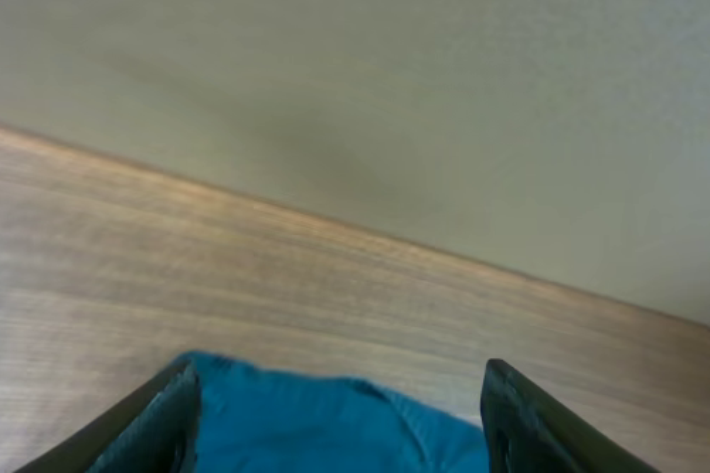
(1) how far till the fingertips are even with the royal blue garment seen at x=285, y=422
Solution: roughly 0.115m
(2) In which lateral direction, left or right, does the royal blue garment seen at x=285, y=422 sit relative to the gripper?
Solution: left
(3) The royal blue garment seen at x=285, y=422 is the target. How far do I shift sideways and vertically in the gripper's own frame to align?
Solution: 0.034m to the left; 0.150m down
